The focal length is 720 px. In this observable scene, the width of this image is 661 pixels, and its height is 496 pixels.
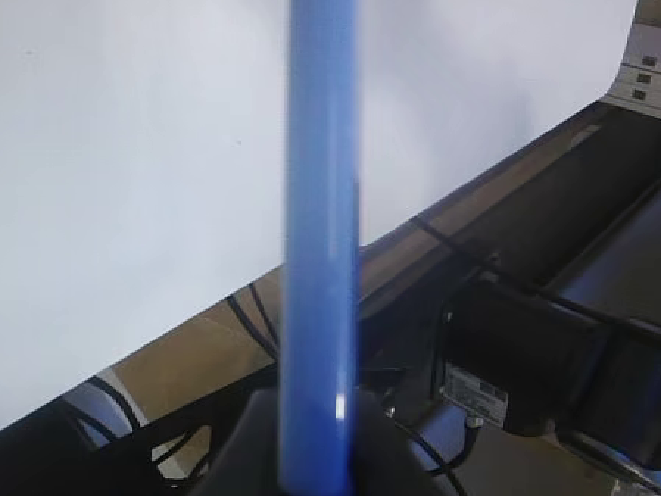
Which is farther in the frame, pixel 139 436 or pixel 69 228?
pixel 139 436

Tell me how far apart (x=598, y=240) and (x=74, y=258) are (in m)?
3.583

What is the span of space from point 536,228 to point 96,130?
272.1 cm

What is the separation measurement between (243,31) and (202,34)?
23 mm

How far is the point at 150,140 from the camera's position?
0.924 feet

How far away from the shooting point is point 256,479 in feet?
0.291

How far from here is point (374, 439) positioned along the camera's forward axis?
99 millimetres

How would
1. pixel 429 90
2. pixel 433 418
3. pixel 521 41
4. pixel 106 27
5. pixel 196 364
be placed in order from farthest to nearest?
pixel 196 364
pixel 433 418
pixel 521 41
pixel 429 90
pixel 106 27

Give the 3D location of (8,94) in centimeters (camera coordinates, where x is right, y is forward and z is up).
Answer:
(-10.3, 22.8, 4.9)

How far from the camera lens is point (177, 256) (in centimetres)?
31.9

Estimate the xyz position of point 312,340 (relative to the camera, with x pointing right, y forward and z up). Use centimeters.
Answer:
(-0.2, 8.0, -1.0)

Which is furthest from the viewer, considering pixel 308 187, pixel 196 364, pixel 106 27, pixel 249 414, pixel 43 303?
pixel 196 364

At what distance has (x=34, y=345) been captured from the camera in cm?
27.5

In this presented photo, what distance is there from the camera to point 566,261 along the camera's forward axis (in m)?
3.306

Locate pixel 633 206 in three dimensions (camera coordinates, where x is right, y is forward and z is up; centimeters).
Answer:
(152.7, 373.9, 20.8)

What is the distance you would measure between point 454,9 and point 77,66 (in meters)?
0.250

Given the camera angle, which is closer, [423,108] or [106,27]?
[106,27]

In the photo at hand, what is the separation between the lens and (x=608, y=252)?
3.498 meters

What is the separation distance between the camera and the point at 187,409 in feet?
1.724

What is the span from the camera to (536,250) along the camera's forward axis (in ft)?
9.656

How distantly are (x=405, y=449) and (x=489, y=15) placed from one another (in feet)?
1.347

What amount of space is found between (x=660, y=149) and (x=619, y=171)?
513mm

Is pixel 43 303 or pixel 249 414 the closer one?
pixel 249 414
